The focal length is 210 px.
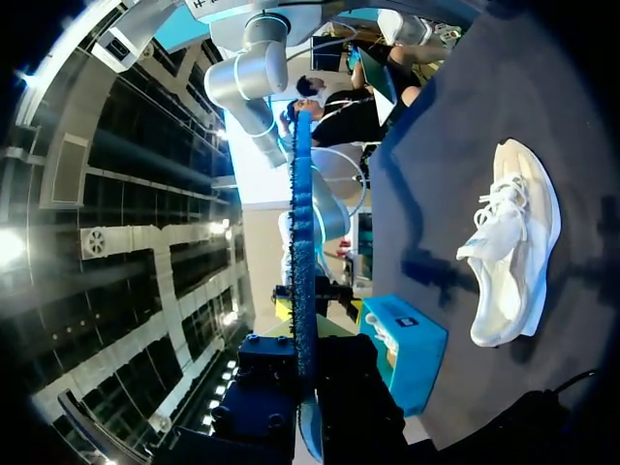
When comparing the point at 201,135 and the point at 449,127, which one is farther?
the point at 201,135

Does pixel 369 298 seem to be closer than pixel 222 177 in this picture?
Yes

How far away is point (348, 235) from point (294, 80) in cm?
204.5

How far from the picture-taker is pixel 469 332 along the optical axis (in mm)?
292

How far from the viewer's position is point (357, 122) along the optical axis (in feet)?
4.192

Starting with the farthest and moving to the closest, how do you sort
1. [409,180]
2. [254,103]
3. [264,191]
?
[264,191], [409,180], [254,103]

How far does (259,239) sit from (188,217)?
12.949ft

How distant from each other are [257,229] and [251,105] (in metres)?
2.123

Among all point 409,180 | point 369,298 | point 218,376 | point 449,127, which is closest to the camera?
point 449,127

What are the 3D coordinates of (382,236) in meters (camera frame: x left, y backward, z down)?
(-0.336, -0.886, -0.003)

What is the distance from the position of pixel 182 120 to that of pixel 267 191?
4.934 metres

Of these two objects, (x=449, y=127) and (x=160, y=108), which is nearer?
(x=449, y=127)

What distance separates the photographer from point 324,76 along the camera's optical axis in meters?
2.016

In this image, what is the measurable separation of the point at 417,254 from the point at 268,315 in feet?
8.377

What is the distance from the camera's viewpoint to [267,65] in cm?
29.7

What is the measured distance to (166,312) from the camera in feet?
13.356

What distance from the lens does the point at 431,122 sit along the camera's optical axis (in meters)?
0.405

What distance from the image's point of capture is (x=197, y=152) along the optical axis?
5.207 m

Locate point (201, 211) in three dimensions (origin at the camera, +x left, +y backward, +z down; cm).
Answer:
(327.8, -572.6, -80.2)

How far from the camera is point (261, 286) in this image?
103.81 inches

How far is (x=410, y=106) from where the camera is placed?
492 millimetres

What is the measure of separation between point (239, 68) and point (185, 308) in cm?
607.3

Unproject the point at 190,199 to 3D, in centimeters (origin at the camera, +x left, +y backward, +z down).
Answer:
(341.9, -520.1, -112.0)
